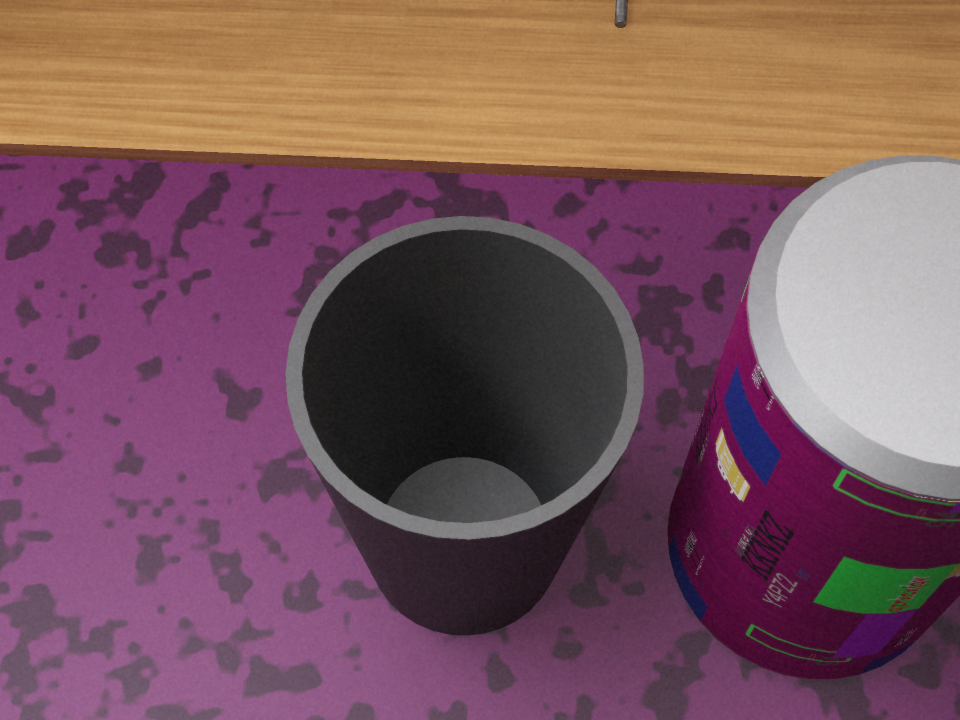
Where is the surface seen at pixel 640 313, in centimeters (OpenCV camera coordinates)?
(4.1, -1.2, 39.6)

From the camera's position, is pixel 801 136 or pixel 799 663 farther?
pixel 801 136

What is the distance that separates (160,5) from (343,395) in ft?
0.55

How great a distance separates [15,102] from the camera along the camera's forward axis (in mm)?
416

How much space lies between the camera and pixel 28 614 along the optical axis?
0.36 m

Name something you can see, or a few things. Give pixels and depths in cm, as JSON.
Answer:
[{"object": "can", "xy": [834, 431], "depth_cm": 25.1}]

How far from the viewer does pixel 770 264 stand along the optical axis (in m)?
0.26

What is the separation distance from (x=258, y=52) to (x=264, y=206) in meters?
0.05

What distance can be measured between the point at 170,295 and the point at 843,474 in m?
0.20

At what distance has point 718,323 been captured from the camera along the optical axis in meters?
0.40

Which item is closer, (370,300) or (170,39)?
(370,300)

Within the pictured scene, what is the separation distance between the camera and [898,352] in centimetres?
25.6

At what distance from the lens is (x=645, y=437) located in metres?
0.38

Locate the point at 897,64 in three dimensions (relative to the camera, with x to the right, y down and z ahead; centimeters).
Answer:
(11.5, -8.1, 42.5)

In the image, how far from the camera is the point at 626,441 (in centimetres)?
27.8

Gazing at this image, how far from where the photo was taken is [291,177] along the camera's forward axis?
413 mm

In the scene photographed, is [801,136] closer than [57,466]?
No

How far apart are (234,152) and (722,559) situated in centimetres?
17.5
